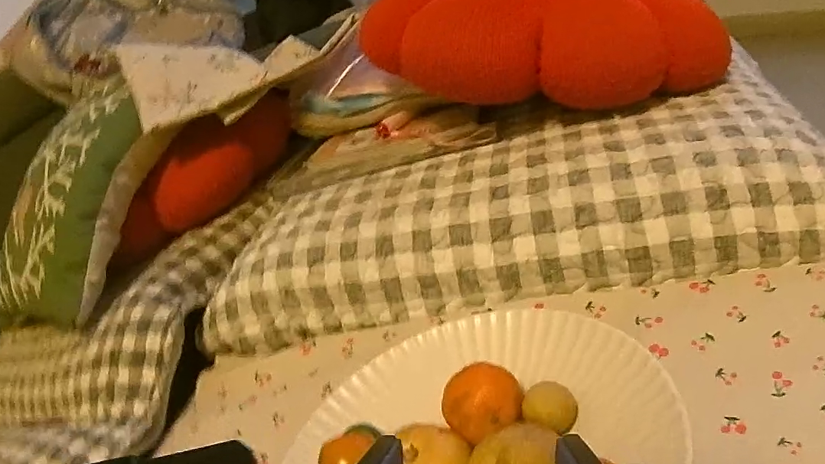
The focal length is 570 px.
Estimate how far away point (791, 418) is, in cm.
26.5
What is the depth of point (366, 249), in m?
0.428
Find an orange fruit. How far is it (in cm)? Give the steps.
Pixel: (480, 402)
Edge pixels: (446, 420), (516, 379)
Span in pixels = √((516 − 446)² + (420 − 379)²) = 81 px
Real span ≈ 4.1 cm
Depth = focal length × real span / span in pixels = 570 × 4.1 / 81 = 28.9 cm
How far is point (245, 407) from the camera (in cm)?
41.7
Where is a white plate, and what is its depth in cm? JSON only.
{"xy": [634, 416], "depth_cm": 25.9}
